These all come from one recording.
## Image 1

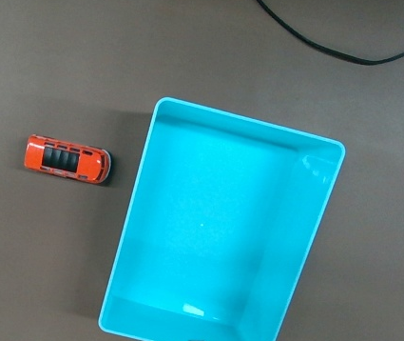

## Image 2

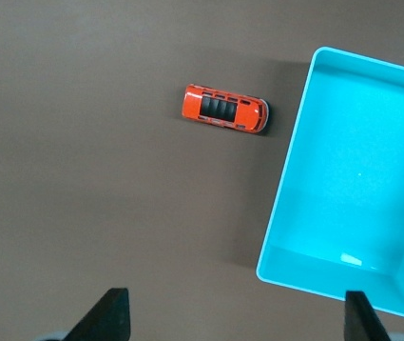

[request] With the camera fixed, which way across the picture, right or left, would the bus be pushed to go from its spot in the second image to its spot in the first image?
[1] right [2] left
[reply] 2
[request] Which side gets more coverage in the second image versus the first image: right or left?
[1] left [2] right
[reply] 1
